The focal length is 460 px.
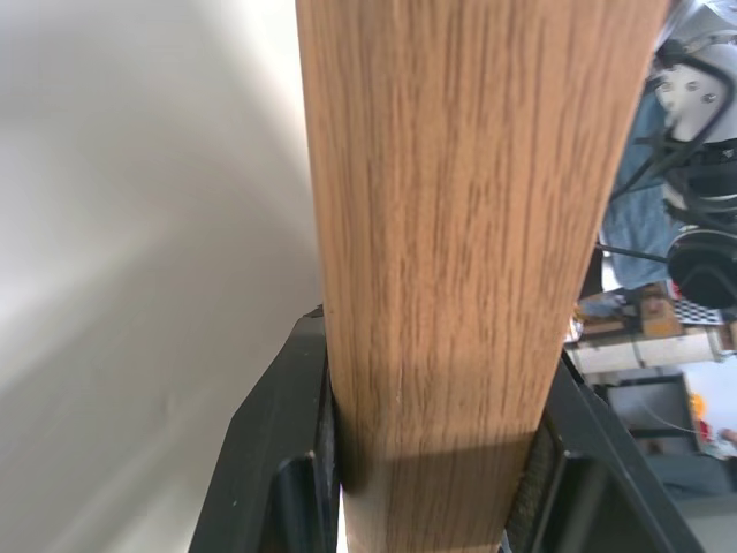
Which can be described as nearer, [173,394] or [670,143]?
[173,394]

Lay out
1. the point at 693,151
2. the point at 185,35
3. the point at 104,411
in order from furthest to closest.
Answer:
the point at 693,151
the point at 185,35
the point at 104,411

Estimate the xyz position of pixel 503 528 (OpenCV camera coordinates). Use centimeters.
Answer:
(2.1, 3.9, 7.1)

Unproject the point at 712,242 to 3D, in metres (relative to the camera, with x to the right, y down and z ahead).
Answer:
(0.240, -0.026, 0.313)

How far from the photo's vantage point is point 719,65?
0.804 ft

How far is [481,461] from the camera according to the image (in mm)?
63

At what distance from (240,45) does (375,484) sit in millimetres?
161

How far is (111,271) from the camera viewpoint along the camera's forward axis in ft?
0.373

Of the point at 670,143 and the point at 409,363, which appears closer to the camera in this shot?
the point at 409,363

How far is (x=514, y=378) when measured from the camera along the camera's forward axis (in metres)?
0.057

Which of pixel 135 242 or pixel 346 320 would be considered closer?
pixel 346 320

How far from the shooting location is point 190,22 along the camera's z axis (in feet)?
0.493

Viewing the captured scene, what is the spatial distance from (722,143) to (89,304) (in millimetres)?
341

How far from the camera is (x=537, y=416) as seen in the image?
0.198 feet

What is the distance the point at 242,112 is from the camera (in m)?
0.161

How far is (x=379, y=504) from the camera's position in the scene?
67 millimetres

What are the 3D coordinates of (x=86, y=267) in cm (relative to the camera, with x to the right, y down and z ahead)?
(-6.8, -0.3, 10.9)

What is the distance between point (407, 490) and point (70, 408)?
0.080m

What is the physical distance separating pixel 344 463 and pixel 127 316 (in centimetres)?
7.6

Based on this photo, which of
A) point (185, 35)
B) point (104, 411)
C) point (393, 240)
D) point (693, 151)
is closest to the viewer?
point (393, 240)

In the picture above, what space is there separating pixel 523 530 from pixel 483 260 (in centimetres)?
4.3

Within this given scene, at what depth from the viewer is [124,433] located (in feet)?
0.355
